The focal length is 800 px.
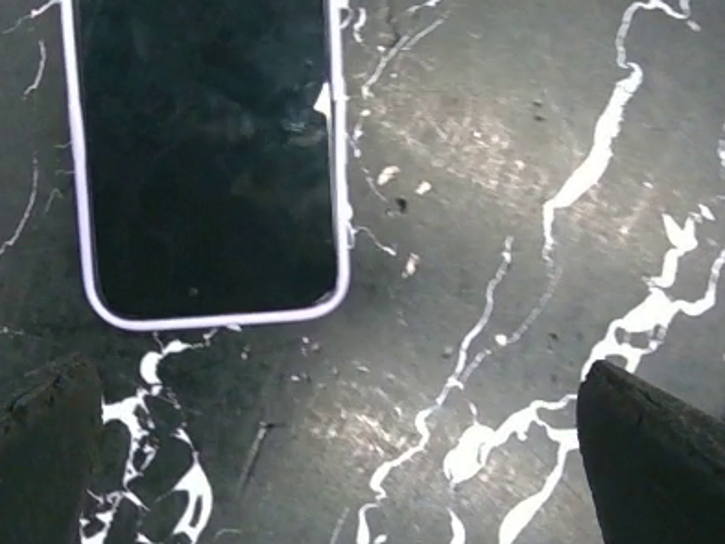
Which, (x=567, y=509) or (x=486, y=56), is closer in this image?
(x=486, y=56)

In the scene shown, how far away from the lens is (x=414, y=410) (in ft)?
0.822

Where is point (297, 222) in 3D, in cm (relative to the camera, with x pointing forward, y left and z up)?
(22.8, 1.8, 1.4)

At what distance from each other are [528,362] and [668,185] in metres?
0.070

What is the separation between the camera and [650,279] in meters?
0.251

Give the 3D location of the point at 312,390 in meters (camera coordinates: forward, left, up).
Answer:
(0.247, 0.015, -0.037)

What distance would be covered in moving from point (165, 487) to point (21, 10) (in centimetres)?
14.8

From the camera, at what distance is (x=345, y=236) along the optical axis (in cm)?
23.0

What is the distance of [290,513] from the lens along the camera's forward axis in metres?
0.252

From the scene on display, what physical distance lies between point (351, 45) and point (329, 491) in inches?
5.40

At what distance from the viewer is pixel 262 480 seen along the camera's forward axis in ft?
0.819

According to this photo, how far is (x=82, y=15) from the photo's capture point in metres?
0.216

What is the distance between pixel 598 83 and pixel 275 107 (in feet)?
0.319

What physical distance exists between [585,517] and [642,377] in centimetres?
5.0

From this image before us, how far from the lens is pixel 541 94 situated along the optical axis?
0.240m

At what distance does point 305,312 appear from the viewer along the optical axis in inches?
9.10

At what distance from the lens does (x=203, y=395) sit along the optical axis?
0.244 metres

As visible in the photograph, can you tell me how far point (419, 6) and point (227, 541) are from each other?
0.175 metres

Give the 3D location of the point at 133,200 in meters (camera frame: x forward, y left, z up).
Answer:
(0.223, 0.064, 0.020)

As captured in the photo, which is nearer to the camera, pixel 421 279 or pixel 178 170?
pixel 178 170
